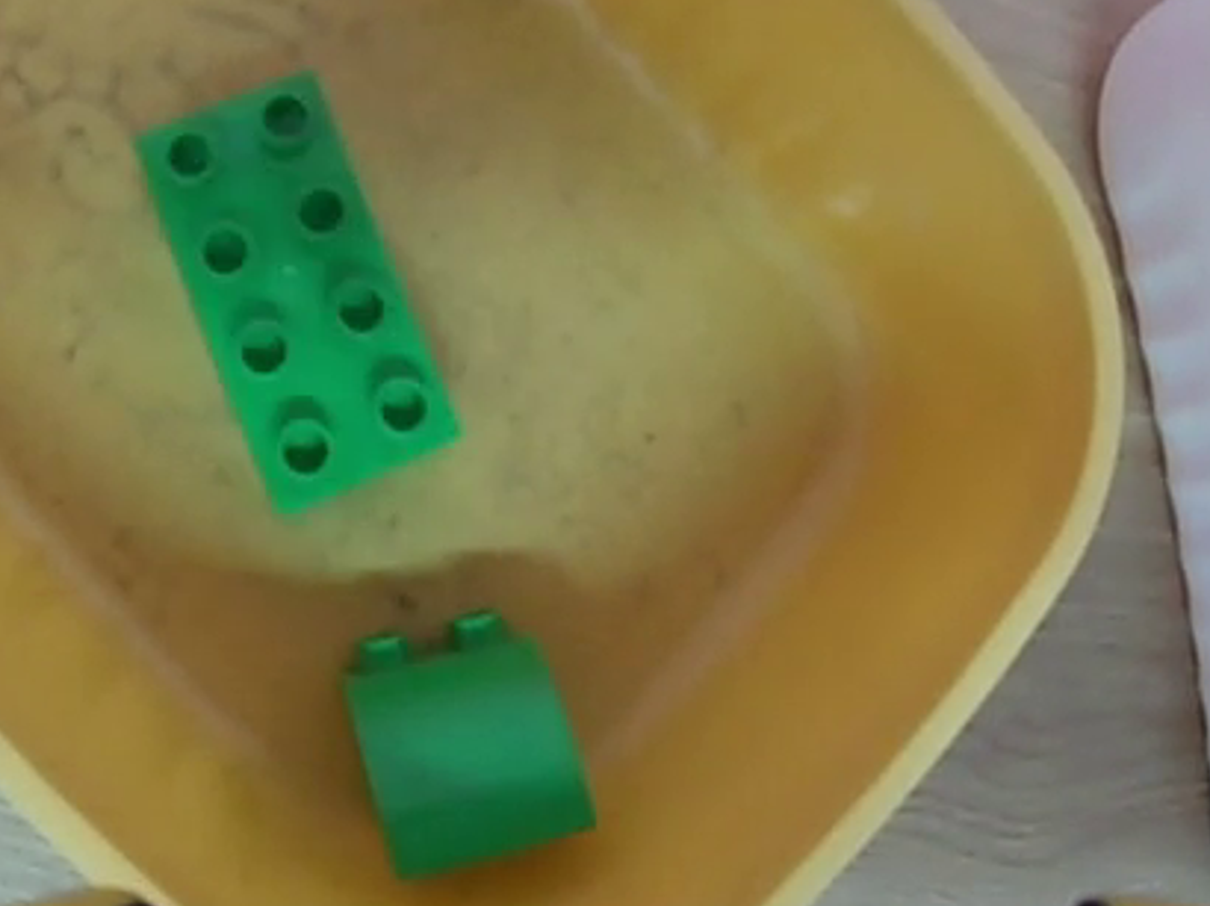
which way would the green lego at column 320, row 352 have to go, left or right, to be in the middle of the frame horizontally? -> right
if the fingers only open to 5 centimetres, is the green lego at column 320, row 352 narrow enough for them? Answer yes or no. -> yes
